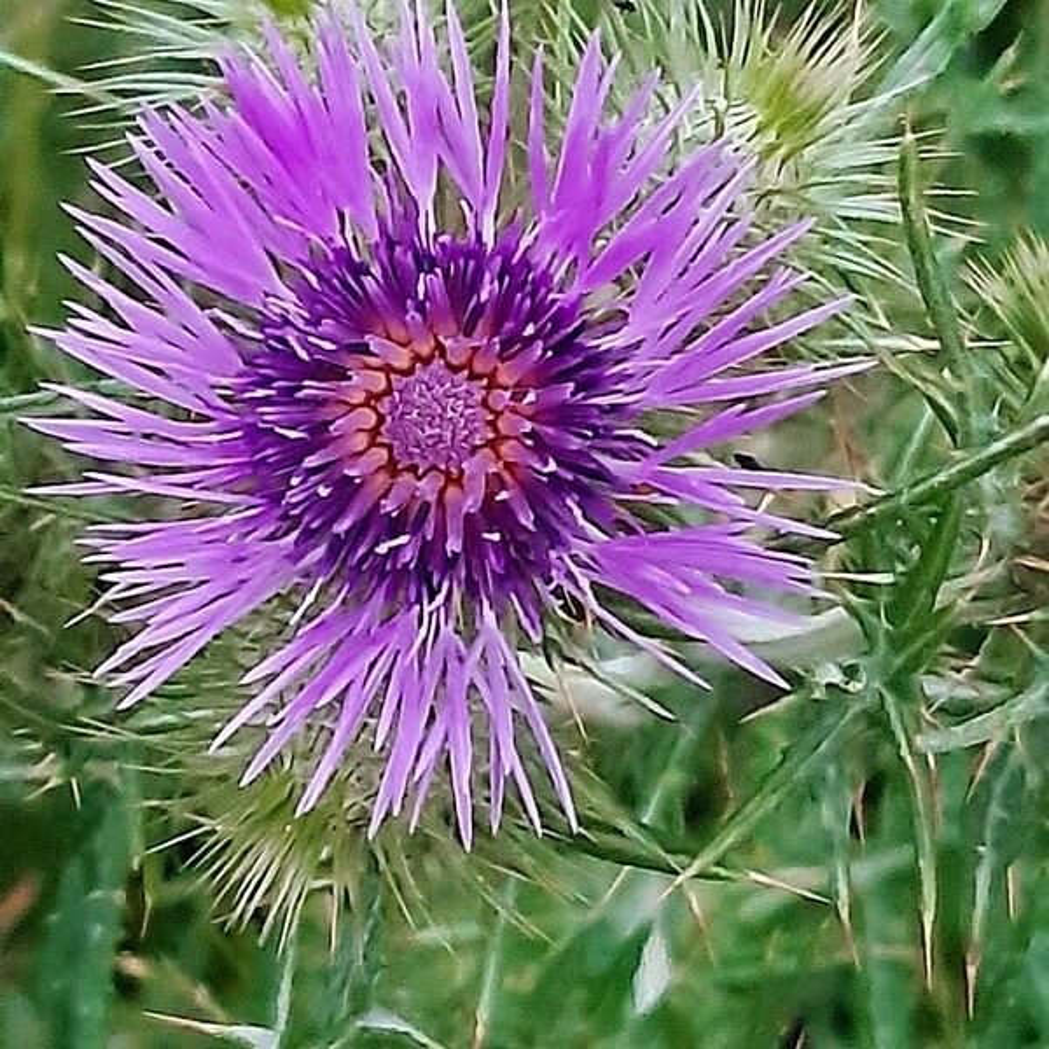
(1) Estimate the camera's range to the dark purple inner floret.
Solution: Depth: 0.168 m.
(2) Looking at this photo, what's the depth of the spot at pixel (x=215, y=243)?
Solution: Roughly 0.170 m from the viewpoint.
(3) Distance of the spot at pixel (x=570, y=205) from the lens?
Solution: Depth: 0.163 m.
